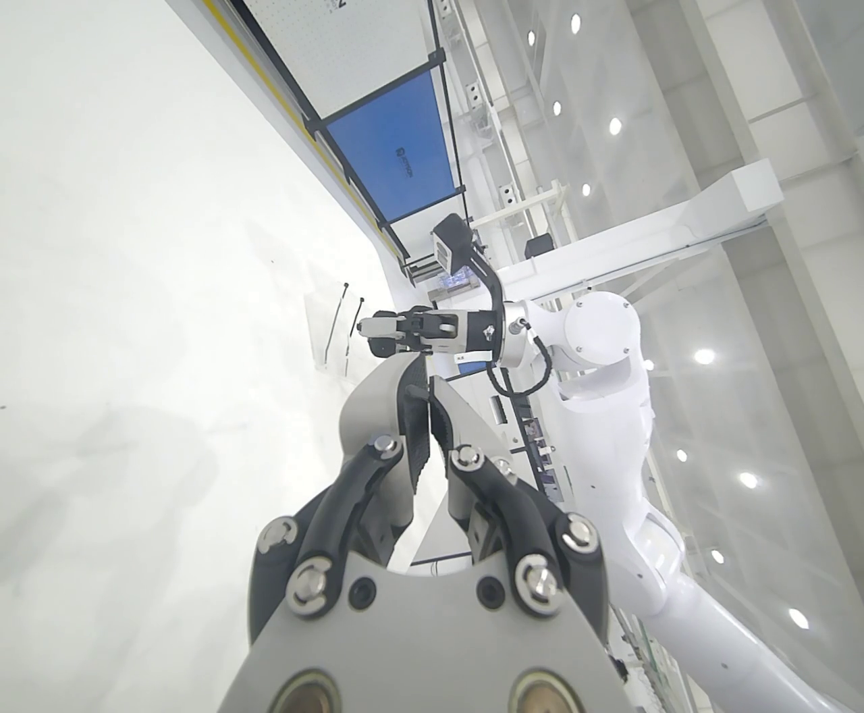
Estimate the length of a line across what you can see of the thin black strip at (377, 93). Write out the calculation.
Actual size ~ 82.8 cm
Opposite edges: (328, 124), (444, 52)
Apparent size = sqrt((444 - 328)**2 + (124 - 52)**2) = 137 px
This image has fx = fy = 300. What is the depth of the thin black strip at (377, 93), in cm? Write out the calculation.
Distance from the camera = focal length * actual size / apparent size = 300 * 82.8 / 137 = 181.3 cm
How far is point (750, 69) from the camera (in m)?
2.403
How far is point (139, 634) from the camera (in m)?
0.120
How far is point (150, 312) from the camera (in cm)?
17.0
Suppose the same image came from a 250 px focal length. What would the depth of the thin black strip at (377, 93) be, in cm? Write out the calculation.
Distance from the camera = focal length * actual size / apparent size = 250 * 82.8 / 137 = 151.1 cm
